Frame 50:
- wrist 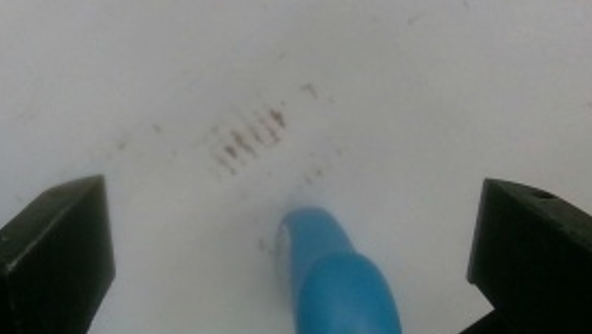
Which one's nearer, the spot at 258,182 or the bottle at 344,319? the bottle at 344,319
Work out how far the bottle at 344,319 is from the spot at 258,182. roughly 17.4 cm
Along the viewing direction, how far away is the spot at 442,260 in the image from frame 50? roughly 40.3 cm
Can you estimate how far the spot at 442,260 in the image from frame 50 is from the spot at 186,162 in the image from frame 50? roughly 22.5 cm
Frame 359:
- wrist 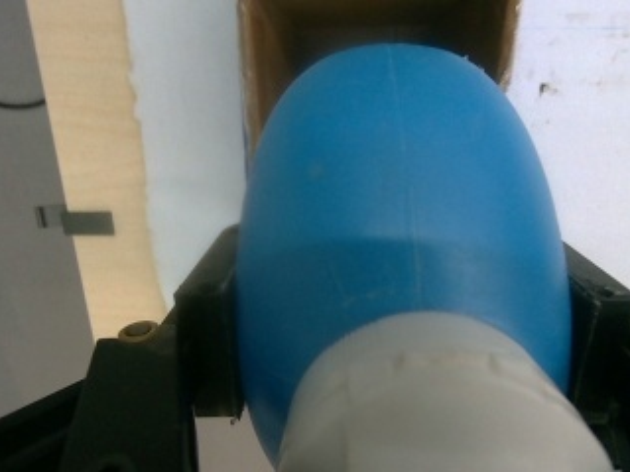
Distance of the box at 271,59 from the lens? roughly 19.2 cm
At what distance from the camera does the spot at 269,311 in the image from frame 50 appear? roughly 39.0 cm
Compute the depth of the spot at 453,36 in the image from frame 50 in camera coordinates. roughly 38.7 cm
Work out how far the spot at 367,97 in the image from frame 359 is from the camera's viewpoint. roughly 8.1 cm
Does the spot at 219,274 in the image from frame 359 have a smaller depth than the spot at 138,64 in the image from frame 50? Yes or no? yes
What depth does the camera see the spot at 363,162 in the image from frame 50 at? roughly 38.8 cm
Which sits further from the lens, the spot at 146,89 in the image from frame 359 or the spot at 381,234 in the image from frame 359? the spot at 146,89 in the image from frame 359
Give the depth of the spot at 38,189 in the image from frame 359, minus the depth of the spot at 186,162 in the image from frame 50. 68.0 cm
